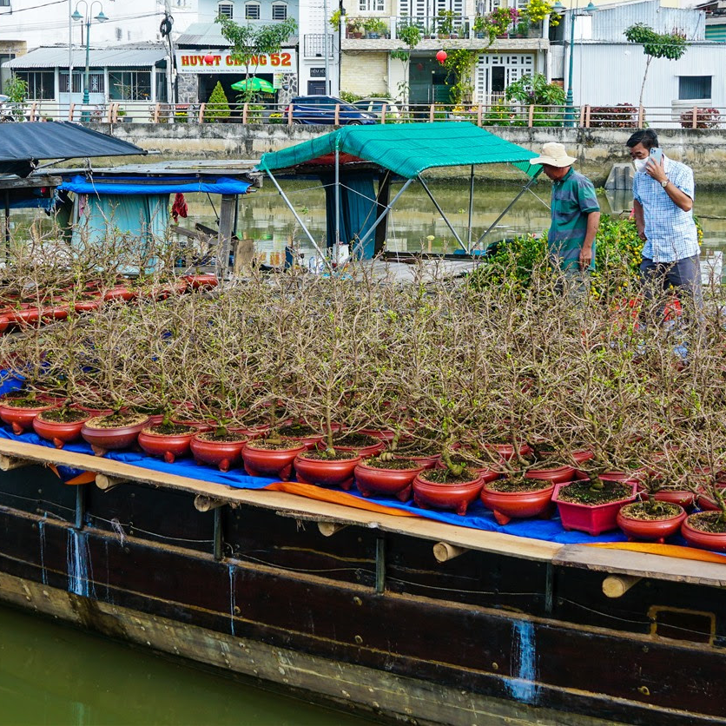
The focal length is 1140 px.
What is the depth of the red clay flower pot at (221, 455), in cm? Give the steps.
Endpoints: (190, 447), (241, 454)
Real span ~ 23.6 cm
Apparent span = sqrt((241 - 190)**2 + (454 - 447)**2) = 51 px
Distance = focal length * real span / apparent span = 1140 * 23.6 / 51 = 527.5 cm
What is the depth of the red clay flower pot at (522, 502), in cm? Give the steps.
Endpoints: (480, 497), (554, 492)
Real span ~ 29.9 cm
Apparent span = sqrt((554 - 480)**2 + (497 - 492)**2) = 74 px
Distance = focal length * real span / apparent span = 1140 * 29.9 / 74 = 460.6 cm
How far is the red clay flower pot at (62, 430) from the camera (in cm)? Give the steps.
Endpoints: (33, 426), (80, 433)
Real span ~ 23.9 cm
Apparent span = sqrt((80 - 33)**2 + (433 - 426)**2) = 48 px
Distance = focal length * real span / apparent span = 1140 * 23.9 / 48 = 567.6 cm
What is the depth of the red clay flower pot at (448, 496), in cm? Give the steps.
Endpoints: (412, 488), (479, 494)
Real span ~ 27.4 cm
Apparent span = sqrt((479 - 412)**2 + (494 - 488)**2) = 67 px
Distance = focal length * real span / apparent span = 1140 * 27.4 / 67 = 466.2 cm
